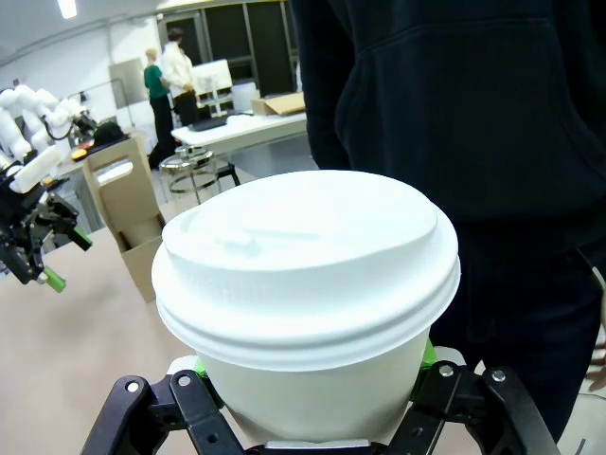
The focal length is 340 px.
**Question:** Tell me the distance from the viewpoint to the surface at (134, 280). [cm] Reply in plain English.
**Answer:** It's roughly 46.8 centimeters from the lens.

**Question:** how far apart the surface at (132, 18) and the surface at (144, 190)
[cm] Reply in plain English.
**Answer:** Best guess: 610.9 centimeters.

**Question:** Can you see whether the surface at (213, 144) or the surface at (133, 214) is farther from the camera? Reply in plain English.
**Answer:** The surface at (213, 144) is more distant.

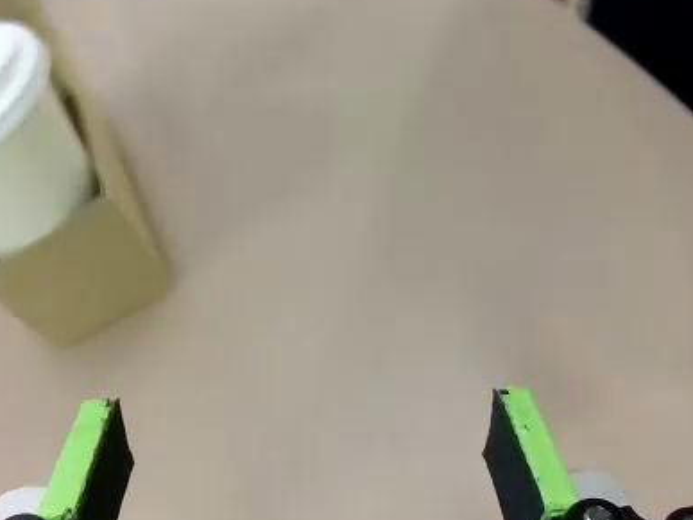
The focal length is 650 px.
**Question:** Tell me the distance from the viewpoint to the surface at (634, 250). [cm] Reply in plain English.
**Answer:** It's roughly 34.2 centimeters from the lens.

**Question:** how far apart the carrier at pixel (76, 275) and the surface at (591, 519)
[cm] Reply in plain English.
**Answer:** Best guess: 29.1 centimeters.

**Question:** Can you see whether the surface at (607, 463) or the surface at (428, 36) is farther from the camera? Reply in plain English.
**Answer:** The surface at (428, 36) is more distant.

